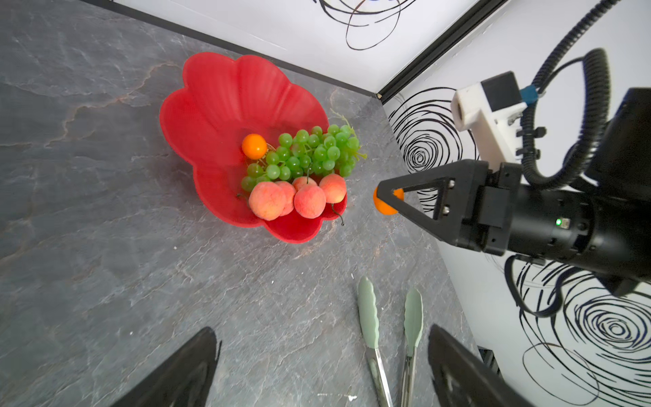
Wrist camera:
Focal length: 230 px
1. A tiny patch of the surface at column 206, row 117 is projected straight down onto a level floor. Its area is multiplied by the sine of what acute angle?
Approx. 45 deg.
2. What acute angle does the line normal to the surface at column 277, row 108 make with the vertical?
Approx. 46 deg.
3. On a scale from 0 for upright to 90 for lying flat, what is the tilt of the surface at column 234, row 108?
Approx. 54 deg.
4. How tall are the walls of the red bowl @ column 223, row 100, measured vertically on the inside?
Approx. 50 mm.
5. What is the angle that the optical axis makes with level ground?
Approx. 45 deg.
